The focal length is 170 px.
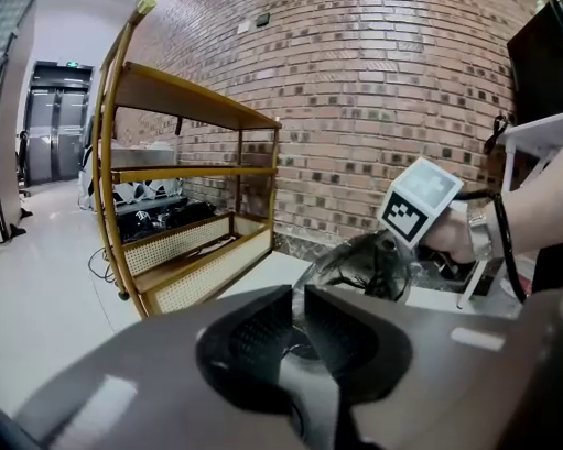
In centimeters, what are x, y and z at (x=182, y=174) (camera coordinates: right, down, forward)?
(-23.8, -11.5, 35.7)

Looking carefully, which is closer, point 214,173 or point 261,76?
point 214,173

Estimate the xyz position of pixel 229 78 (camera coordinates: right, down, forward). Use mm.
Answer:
(-349, -897, 790)

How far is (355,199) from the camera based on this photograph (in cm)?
68.9

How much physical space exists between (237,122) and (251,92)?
1.029 ft

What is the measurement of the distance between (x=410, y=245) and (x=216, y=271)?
1.834 feet

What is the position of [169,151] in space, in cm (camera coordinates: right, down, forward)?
(-83.8, -51.6, 103.7)

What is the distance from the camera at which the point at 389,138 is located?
0.540 meters

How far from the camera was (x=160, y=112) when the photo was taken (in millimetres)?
450

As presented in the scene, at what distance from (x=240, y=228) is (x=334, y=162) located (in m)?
0.630

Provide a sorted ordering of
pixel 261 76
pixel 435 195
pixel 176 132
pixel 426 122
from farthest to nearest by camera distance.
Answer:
pixel 176 132, pixel 261 76, pixel 426 122, pixel 435 195

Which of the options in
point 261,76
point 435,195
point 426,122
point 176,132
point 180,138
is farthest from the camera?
point 180,138

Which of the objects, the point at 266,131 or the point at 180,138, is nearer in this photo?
the point at 266,131

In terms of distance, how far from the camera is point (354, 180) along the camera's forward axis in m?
0.667

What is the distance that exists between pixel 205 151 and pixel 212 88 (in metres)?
0.440

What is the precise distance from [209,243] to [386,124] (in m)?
1.018

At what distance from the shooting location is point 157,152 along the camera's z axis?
0.960m

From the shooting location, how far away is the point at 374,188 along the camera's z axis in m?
0.636

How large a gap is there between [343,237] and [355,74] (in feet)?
2.502

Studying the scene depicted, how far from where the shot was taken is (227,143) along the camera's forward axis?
927 millimetres

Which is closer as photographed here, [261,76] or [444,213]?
[444,213]

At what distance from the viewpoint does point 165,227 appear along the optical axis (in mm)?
895

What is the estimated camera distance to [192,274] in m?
0.466
